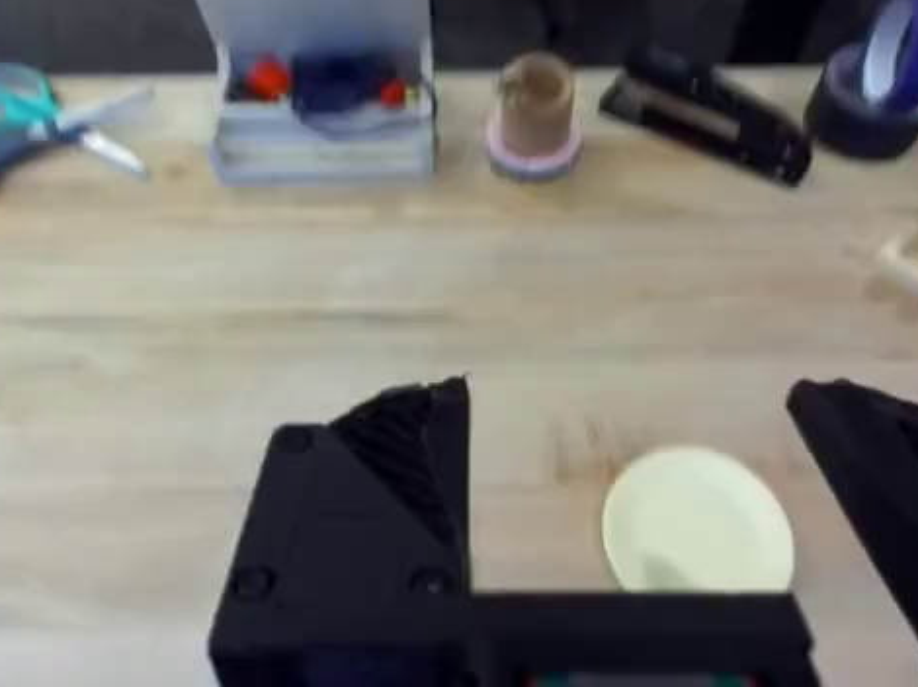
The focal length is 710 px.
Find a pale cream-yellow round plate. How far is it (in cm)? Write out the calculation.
Pixel: (698, 529)
Edges: (602, 520), (786, 520)
Span in the image = 786 - 602 = 184 px
Physical span ≈ 11.3 cm
Distance = focal length × physical span / span in the image = 710 × 11.3 / 184 = 43.6 cm
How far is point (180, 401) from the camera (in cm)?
49.4
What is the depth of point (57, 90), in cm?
66.4
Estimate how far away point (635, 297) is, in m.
0.535
